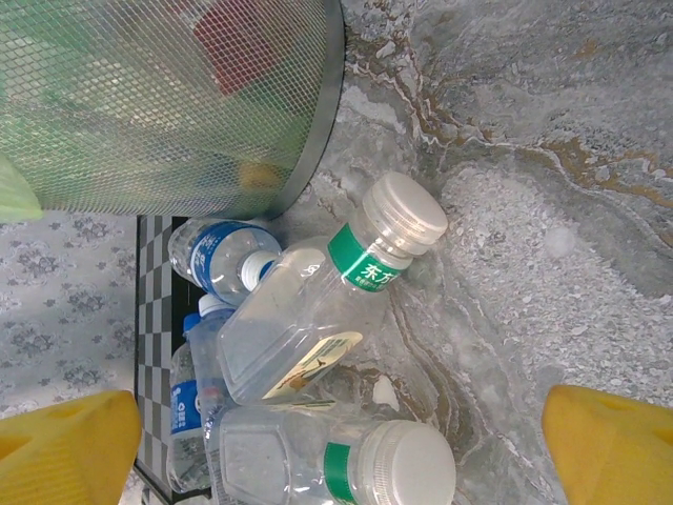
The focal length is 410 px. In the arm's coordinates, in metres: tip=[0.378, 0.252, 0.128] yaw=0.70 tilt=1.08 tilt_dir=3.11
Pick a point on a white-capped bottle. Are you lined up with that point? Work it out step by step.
White-capped bottle: at (319, 300)
Spot straight below the gripper: (570, 372)
Error right in the image ≈ -0.098 m
Error up in the image ≈ 0.033 m
Image right, in the arm's axes = (cos(yaw), sin(yaw)) = (cos(0.70), sin(0.70)) = (0.765, 0.644)
Image up, in the arm's axes = (-sin(yaw), cos(yaw)) = (-0.644, 0.765)
Move = error right · image right + error up · image up = -0.098 · (0.765, 0.644) + 0.033 · (-0.644, 0.765) = (-0.096, -0.038) m
Target = tip + move = (0.378, 0.252) + (-0.096, -0.038) = (0.282, 0.214) m
Distance to move = √((-0.096)² + (-0.038)²) = 0.103 m
Lined up (within 0.02 m)? 0.103 ≥ 0.02, so no
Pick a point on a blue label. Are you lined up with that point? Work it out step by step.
Blue label: at (183, 394)
Spot straight below the gripper: (570, 372)
Error right in the image ≈ -0.311 m
Error up in the image ≈ -0.037 m
Image right, in the arm's axes = (cos(yaw), sin(yaw)) = (cos(0.70), sin(0.70)) = (0.765, 0.644)
Image up, in the arm's axes = (-sin(yaw), cos(yaw)) = (-0.644, 0.765)
Move = error right · image right + error up · image up = -0.311 · (0.765, 0.644) + (-0.037) · (-0.644, 0.765) = (-0.214, -0.229) m
Target = tip + move = (0.378, 0.252) + (-0.214, -0.229) = (0.164, 0.023) m
Distance to move = √((-0.214)² + (-0.229)²) = 0.313 m
Lined up (within 0.02 m)? 0.313 ≥ 0.02, so no
